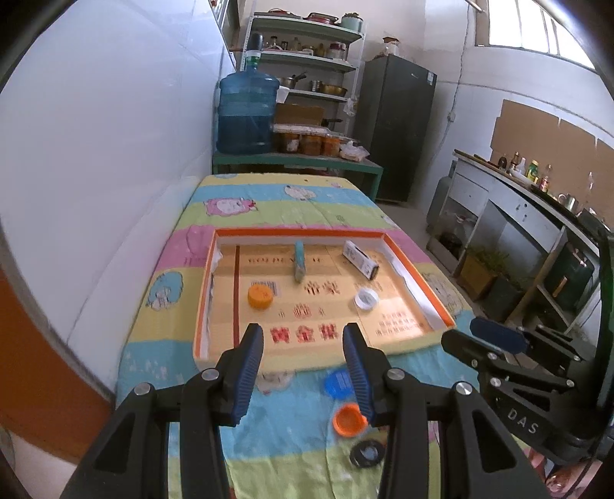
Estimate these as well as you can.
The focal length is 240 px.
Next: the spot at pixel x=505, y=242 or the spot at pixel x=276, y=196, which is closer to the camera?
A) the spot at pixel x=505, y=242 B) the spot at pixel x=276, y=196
B)
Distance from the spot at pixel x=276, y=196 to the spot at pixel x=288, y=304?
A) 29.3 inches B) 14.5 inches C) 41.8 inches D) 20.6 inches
B)
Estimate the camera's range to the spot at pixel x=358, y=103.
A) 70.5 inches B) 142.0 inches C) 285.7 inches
A)
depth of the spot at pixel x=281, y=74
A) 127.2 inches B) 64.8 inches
B)
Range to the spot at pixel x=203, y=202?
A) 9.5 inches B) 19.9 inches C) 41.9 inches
B)
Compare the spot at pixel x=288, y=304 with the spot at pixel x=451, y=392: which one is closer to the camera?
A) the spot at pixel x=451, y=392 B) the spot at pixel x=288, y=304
A)
